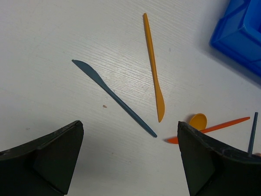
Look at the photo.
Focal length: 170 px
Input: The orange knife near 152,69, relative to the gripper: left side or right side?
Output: Right.
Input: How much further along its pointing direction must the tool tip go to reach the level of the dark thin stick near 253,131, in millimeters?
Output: Approximately 101 millimeters.
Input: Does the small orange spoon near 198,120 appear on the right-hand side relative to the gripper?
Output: Yes.
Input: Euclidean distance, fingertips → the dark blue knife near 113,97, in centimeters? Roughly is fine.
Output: Approximately 14 centimeters.
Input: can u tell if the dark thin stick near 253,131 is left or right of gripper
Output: Right.
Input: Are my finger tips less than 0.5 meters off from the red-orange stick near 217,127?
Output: Yes.
